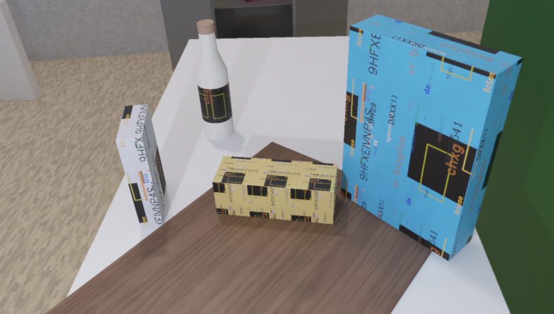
3D distance between the point at <179, 305> and the box seen at <142, 164> (millimeters): 207
the point at <521, 241> rearward offset from the point at <252, 176> (millimeters): 363
the bottle seen at <213, 86> → the point at <27, 288> length (millimeters): 1140
depth of the point at <179, 305> (millimeters): 638
more distant: the box seen at <142, 164> or the bottle seen at <213, 86>: bottle
